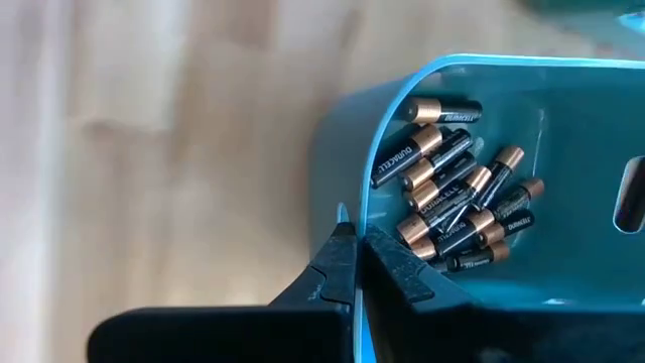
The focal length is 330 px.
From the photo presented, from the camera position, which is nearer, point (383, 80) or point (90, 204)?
point (90, 204)

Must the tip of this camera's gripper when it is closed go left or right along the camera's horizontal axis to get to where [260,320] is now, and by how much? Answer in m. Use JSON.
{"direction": "left", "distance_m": 0.018}

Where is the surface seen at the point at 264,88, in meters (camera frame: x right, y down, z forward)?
(-0.034, -0.049, 0.171)

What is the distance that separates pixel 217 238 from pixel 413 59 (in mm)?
154

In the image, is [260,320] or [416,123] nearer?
[260,320]

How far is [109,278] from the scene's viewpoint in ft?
0.558

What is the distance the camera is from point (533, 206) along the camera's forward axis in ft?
0.754

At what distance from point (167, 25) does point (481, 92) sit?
0.175 metres

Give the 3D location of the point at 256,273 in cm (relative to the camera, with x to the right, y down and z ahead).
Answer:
(-4.4, 5.5, 19.7)

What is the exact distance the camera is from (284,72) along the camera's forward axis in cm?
17.2

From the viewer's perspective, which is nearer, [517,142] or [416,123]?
[416,123]

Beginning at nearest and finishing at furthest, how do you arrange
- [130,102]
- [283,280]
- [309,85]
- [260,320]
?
1. [260,320]
2. [130,102]
3. [309,85]
4. [283,280]

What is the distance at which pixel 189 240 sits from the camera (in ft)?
0.586

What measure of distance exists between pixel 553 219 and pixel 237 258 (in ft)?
0.691

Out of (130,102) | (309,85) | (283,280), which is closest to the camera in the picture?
(130,102)

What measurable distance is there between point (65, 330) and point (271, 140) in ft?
0.482

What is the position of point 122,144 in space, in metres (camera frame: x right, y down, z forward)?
(-0.099, -0.018, 0.156)

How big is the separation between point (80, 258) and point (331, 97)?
0.507 feet

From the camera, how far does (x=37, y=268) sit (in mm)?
158

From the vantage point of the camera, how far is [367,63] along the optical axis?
185 millimetres

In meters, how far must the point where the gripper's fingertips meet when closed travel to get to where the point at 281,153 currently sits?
0.089

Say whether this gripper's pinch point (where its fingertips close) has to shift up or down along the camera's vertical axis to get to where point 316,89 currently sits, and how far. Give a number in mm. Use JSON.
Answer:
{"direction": "up", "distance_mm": 69}

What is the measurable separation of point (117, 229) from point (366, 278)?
0.141 meters

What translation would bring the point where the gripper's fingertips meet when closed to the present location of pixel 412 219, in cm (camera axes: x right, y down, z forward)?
(4.3, 0.5, 9.8)

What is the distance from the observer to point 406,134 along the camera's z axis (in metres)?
0.197

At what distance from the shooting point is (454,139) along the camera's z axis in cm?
20.2

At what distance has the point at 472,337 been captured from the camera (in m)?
0.038
